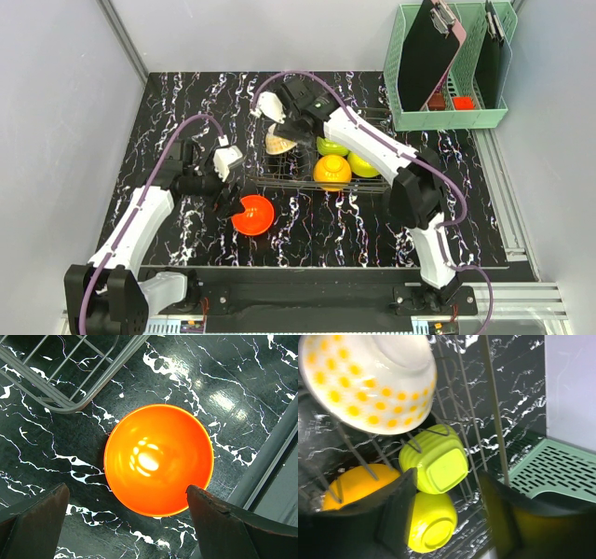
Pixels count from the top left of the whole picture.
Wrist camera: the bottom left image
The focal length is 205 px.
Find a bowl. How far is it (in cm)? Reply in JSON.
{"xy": [158, 459], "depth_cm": 23.6}
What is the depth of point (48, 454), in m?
0.241
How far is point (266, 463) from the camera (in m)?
0.285
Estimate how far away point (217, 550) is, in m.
0.079
